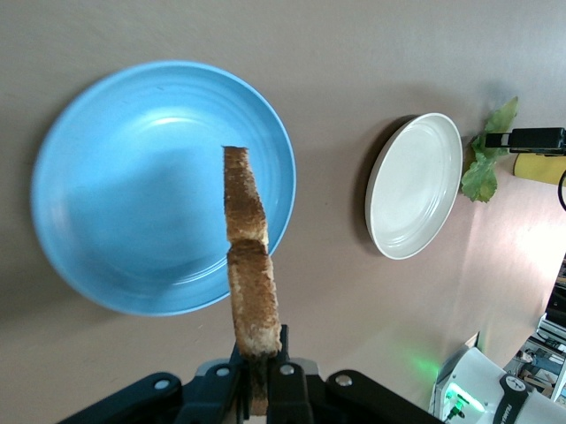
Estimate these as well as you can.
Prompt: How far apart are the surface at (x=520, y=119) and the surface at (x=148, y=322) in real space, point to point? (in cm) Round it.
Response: 72

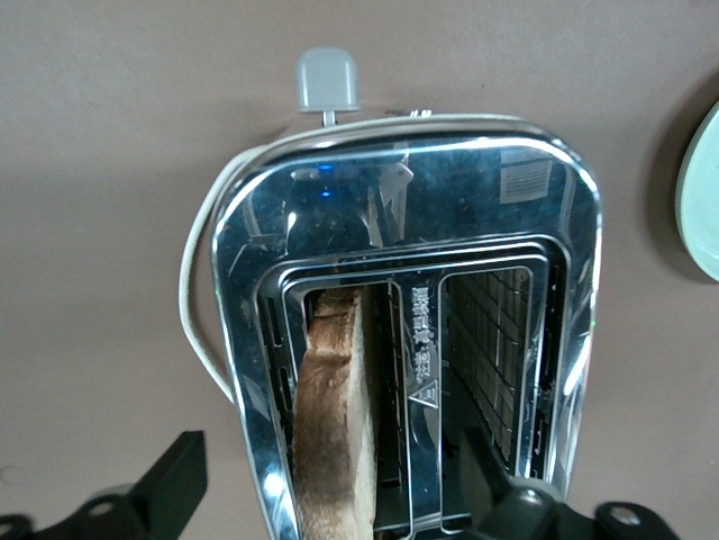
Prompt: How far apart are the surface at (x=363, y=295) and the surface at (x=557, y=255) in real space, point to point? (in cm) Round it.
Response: 8

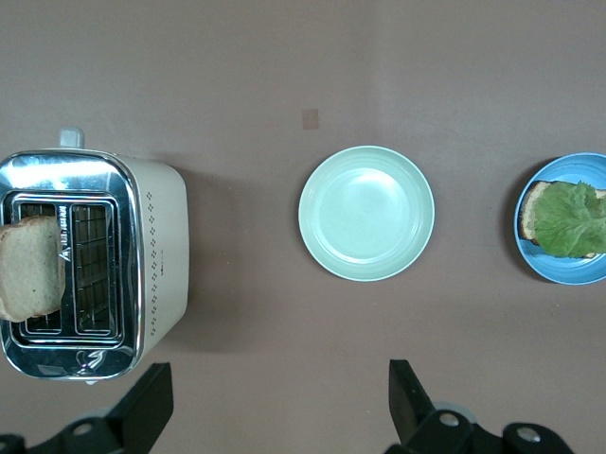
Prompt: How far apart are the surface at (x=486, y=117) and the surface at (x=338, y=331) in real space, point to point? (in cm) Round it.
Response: 40

